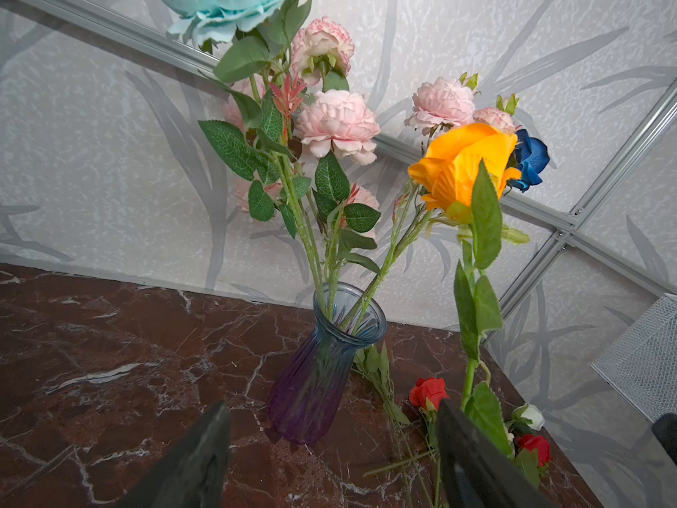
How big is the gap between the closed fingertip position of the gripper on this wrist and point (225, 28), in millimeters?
181

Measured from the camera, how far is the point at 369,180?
587 millimetres

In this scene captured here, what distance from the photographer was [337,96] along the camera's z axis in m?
0.239

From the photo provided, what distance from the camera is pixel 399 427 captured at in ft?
1.708

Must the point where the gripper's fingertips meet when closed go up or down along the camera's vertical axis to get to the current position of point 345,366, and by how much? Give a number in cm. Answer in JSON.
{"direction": "down", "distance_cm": 8.8}

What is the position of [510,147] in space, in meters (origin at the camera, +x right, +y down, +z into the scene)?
(0.119, -0.069, 0.200)

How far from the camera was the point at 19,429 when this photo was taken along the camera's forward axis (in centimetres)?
31.7

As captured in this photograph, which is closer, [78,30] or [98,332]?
[78,30]

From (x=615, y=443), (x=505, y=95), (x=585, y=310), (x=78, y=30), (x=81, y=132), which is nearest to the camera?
(x=78, y=30)

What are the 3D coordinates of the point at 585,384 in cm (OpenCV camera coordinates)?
(57.3, 28.3, 67.5)

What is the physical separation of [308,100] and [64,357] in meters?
0.467

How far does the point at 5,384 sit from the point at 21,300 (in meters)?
0.143

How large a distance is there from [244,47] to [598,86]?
747 millimetres

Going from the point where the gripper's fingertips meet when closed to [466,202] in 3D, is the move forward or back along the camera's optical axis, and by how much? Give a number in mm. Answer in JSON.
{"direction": "forward", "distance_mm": 110}

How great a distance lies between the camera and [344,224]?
291mm

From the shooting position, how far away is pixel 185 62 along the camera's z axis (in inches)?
15.75

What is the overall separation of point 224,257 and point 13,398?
342 mm

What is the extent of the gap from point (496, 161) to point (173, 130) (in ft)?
1.575

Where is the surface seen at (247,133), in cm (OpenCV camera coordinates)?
(-7.5, -9.2, 23.1)

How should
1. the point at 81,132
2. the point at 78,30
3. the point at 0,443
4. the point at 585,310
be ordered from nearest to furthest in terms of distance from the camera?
the point at 0,443, the point at 78,30, the point at 81,132, the point at 585,310

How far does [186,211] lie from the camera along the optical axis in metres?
0.534

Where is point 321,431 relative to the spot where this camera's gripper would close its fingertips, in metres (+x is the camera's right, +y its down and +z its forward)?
(-0.023, 0.196, 0.329)

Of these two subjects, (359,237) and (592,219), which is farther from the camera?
(592,219)

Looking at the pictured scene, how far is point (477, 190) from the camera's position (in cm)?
18.6

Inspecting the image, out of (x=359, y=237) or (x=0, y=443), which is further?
(x=0, y=443)

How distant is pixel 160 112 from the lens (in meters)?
0.445

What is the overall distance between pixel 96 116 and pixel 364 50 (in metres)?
0.430
